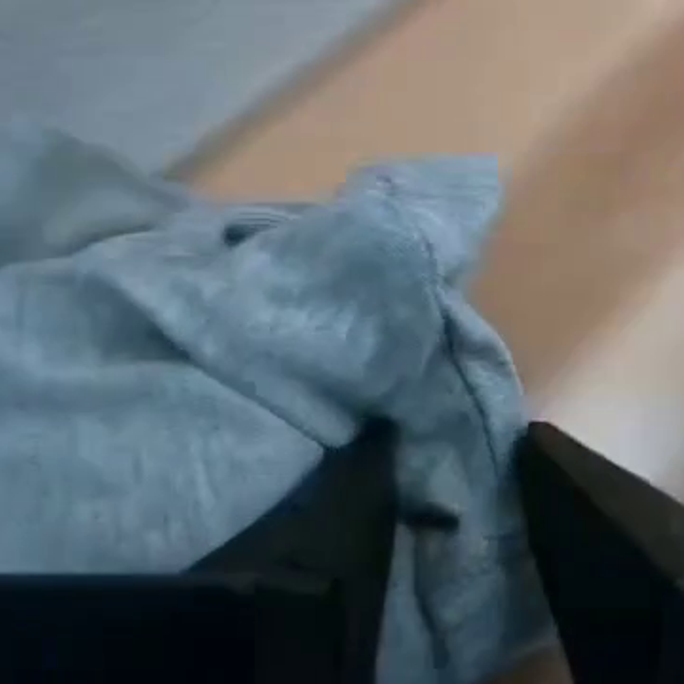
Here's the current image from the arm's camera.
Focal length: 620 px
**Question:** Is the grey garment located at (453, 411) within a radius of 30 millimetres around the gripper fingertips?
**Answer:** Yes.

